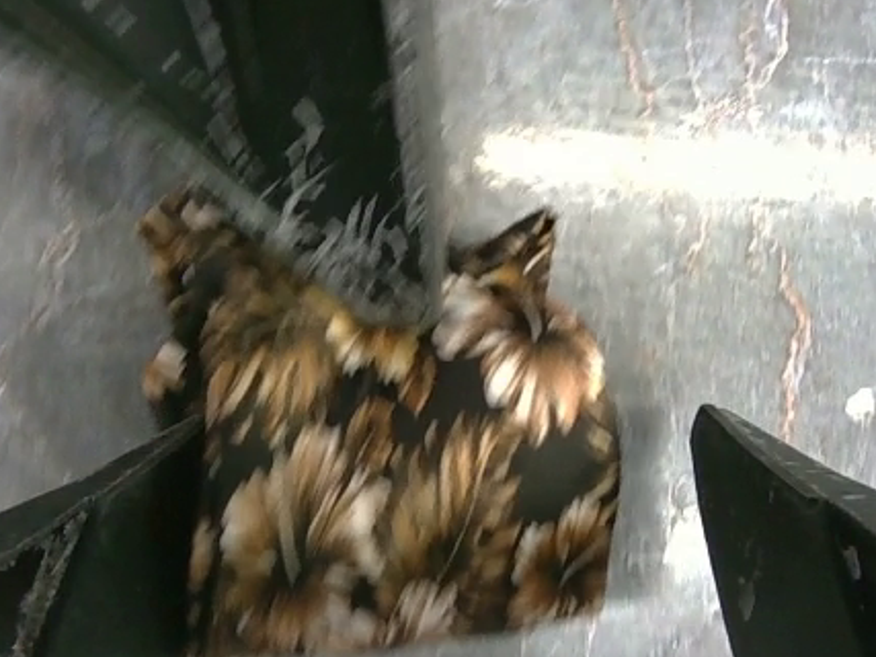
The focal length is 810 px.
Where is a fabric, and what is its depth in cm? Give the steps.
Location: (409, 487)
Edges: (205, 423), (609, 404)
Apparent span = √((609 − 205)² + (423 − 404)²) = 404 px
True span ≈ 5.9 cm
Distance = focal length × true span ÷ apparent span = 810 × 5.9 ÷ 404 = 11.8 cm
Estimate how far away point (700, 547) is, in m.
0.17
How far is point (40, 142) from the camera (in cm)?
15.5
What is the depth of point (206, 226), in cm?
12.7
